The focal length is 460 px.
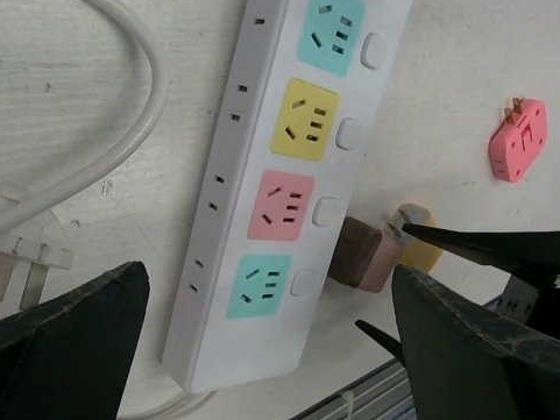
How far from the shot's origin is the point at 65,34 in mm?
168

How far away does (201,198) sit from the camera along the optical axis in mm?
219

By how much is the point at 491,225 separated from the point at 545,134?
9.7cm

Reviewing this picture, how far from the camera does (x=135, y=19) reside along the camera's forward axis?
0.179 metres

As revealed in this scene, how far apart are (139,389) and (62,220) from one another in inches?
4.20

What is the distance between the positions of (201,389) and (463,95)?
275 millimetres

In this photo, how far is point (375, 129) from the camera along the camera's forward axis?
29.2 centimetres

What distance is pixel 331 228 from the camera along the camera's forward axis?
0.249 m

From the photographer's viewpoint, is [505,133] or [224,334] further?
[505,133]

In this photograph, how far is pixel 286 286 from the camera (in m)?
0.243

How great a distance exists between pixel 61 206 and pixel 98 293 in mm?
88

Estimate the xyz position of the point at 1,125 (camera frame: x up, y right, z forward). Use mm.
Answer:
(30, -100, 164)

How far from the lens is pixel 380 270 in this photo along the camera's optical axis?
11.69 inches

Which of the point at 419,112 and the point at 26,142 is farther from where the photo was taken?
the point at 419,112

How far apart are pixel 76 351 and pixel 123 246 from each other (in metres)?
0.113

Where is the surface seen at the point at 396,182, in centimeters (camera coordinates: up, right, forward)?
(2.0, 8.3, 32.5)

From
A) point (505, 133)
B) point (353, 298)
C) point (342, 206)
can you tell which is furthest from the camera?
point (505, 133)

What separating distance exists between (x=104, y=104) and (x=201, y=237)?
0.073 m

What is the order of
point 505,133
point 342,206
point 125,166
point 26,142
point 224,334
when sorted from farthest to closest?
point 505,133 > point 342,206 > point 224,334 > point 125,166 > point 26,142

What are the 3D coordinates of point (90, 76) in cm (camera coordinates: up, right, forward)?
(5.2, -7.3, 17.8)

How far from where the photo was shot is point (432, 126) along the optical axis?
330 mm

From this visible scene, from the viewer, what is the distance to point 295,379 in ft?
1.072

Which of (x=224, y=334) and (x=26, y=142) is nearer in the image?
(x=26, y=142)
